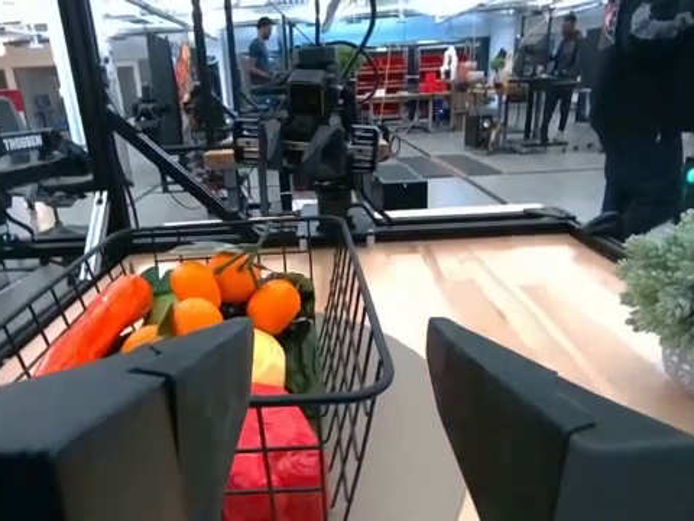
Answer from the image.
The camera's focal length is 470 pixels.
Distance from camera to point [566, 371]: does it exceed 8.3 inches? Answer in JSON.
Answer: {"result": true}
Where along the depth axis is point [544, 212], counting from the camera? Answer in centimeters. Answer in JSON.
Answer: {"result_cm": 82.8}
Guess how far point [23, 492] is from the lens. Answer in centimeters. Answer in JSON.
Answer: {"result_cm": 3.3}
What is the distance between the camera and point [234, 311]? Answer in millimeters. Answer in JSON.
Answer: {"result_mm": 368}
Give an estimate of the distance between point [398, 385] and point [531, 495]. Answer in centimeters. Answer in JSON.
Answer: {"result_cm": 34.2}
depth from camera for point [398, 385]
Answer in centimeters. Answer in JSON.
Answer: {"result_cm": 40.8}
